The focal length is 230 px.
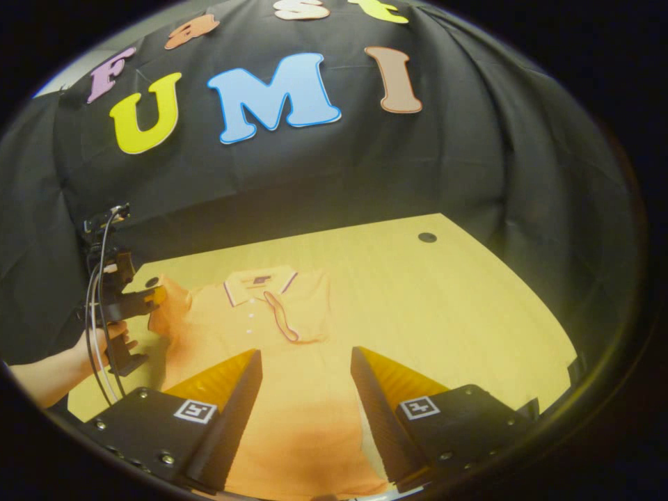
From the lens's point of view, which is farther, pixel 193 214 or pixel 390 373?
pixel 193 214

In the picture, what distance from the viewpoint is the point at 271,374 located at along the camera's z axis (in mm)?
276

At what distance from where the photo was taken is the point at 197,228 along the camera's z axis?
0.611 metres

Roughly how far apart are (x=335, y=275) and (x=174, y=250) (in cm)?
57.6

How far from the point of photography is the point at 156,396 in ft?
0.169

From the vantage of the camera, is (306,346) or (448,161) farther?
(448,161)

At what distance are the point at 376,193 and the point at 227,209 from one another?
45.9 centimetres

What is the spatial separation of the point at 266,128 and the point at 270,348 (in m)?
0.602

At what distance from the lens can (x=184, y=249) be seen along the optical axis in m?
0.635

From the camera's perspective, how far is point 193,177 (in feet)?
1.750

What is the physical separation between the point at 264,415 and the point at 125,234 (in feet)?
2.701

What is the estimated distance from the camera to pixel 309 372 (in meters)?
0.281

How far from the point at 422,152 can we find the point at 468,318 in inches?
22.26

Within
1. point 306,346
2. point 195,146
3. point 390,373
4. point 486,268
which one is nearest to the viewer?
point 390,373

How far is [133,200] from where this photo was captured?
19.96 inches

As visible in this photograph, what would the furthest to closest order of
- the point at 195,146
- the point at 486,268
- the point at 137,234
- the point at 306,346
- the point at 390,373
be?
the point at 137,234
the point at 195,146
the point at 486,268
the point at 306,346
the point at 390,373

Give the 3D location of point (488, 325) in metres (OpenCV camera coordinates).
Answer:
(0.290, 0.149, 0.314)

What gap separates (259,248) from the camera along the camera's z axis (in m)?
0.619

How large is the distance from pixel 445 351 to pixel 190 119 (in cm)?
86.9

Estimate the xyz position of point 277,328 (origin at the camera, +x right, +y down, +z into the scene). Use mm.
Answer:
(-96, 154, 357)

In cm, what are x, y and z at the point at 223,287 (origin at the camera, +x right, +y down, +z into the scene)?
(-25.2, 9.5, 45.8)

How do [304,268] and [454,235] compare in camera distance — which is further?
[454,235]

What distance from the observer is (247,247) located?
629 millimetres
